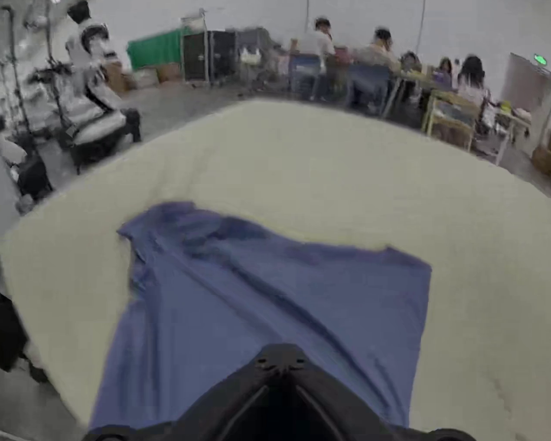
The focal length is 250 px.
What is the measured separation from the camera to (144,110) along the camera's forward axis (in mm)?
3557

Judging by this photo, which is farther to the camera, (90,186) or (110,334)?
(90,186)

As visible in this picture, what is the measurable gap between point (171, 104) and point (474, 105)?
169.03 inches

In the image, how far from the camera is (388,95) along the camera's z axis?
283.0 cm

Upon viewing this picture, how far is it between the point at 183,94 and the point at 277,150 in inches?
183.68

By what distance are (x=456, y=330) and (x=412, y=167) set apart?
576 millimetres

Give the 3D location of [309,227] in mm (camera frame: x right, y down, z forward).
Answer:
(64, 13, 461)

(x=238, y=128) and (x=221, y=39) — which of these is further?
(x=221, y=39)

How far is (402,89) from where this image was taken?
3178 millimetres

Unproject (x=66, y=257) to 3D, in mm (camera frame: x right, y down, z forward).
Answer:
(-417, 63, 372)

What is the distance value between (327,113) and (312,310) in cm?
110.9

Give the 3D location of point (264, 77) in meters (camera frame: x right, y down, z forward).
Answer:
(-0.188, -2.252, 3.496)

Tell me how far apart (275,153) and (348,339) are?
570 millimetres

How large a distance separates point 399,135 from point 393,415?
42.74 inches

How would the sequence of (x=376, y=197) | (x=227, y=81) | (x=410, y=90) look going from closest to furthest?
(x=376, y=197), (x=410, y=90), (x=227, y=81)

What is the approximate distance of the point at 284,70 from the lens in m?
3.678

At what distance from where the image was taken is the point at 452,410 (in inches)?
7.62

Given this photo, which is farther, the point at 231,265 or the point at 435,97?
the point at 435,97

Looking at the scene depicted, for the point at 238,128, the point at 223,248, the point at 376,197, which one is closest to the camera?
the point at 223,248

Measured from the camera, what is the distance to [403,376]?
241 mm

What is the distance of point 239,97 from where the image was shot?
3.720 meters

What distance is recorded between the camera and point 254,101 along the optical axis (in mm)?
1350

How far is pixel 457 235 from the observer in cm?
46.4
